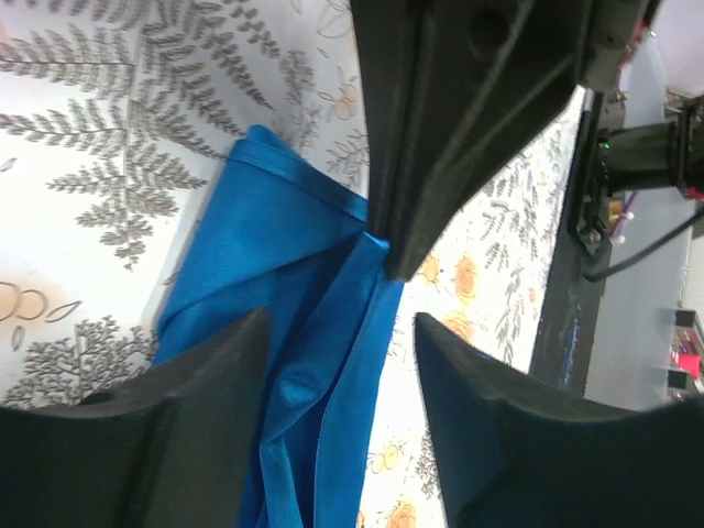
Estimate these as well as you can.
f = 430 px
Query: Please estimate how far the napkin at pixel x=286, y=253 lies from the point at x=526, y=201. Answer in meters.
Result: about 0.242 meters
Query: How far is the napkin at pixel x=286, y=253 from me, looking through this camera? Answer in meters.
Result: about 0.153 meters
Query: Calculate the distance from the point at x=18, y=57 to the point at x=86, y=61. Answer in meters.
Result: about 0.017 meters
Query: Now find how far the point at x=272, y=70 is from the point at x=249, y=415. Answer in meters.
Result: about 0.131 meters
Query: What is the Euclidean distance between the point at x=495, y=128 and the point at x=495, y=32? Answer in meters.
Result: about 0.037 meters
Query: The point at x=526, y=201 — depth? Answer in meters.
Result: about 0.328 meters
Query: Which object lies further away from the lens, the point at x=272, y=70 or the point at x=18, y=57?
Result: the point at x=272, y=70
